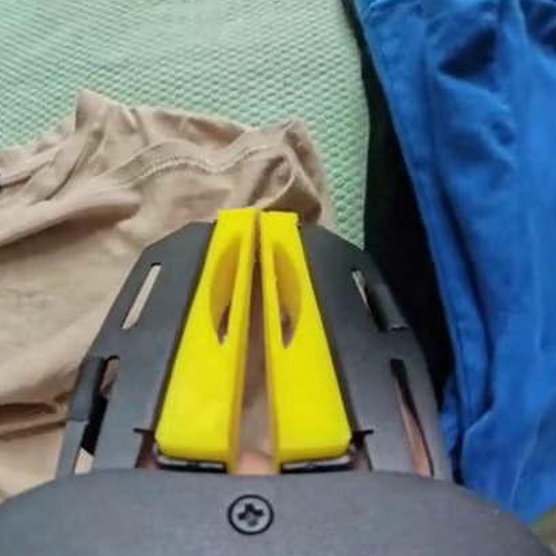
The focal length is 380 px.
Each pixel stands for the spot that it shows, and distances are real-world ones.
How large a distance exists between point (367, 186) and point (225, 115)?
0.122 meters

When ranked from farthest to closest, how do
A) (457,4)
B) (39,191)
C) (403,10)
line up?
(39,191) → (403,10) → (457,4)

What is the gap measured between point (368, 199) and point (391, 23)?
4.33 inches

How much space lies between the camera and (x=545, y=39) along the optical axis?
180mm

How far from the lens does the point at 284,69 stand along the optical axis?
0.904 ft

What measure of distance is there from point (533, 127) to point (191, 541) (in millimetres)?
227

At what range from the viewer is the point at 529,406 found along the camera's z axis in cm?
15.7

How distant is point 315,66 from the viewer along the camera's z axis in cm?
27.6

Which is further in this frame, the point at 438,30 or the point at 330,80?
the point at 330,80

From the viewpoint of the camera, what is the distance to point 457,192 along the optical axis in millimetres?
168

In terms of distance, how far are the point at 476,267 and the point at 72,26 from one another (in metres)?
0.386

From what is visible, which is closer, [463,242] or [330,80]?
[463,242]

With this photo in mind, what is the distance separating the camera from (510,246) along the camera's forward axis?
163 mm

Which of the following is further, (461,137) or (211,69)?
(211,69)

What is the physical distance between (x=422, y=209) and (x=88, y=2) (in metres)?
0.358

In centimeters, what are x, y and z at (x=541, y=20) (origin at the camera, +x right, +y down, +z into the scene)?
(17.4, -15.8, 17.3)

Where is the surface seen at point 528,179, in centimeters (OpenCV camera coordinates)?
(12.8, -4.6, 16.4)

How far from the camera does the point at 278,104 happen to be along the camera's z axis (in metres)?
0.273

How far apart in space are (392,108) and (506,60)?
0.071 m

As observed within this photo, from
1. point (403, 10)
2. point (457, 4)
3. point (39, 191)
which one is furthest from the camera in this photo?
point (39, 191)

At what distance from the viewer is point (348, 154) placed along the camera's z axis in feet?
0.881

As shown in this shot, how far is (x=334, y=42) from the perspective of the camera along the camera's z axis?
278mm

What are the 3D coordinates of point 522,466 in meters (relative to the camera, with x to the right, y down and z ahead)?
(0.126, 0.101, 0.162)
